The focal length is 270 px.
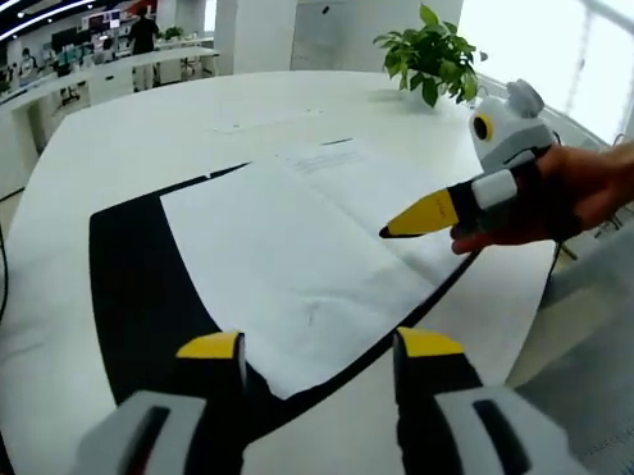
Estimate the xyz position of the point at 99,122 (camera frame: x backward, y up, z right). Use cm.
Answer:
(-51.1, 29.7, -60.7)

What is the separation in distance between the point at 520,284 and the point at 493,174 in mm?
195

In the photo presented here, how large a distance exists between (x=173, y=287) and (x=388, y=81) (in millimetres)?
1390

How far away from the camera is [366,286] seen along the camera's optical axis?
24.7 cm

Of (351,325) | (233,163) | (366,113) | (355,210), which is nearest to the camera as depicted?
(351,325)

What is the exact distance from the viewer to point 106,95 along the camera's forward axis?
141.6 centimetres

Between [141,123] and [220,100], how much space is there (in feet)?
0.778

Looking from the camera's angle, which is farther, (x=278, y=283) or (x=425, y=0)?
(x=425, y=0)

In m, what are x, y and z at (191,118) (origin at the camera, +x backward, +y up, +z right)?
(-0.528, 0.267, -0.292)

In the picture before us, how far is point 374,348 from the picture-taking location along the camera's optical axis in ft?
0.679

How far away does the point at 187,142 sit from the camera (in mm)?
436

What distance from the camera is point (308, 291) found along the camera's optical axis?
238 millimetres

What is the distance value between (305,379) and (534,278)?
32.0cm

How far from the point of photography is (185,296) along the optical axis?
0.220 meters

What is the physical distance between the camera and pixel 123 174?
0.345m

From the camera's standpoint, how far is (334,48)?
104.96 inches

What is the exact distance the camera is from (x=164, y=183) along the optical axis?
337 millimetres

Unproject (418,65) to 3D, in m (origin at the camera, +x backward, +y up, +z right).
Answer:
(-0.722, 0.566, 0.342)

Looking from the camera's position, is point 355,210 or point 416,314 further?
point 355,210

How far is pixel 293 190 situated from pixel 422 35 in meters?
0.808

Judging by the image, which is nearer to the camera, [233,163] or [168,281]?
[168,281]

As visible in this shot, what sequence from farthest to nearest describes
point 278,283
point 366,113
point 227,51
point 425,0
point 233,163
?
1. point 227,51
2. point 425,0
3. point 366,113
4. point 233,163
5. point 278,283

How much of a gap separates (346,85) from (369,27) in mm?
2163
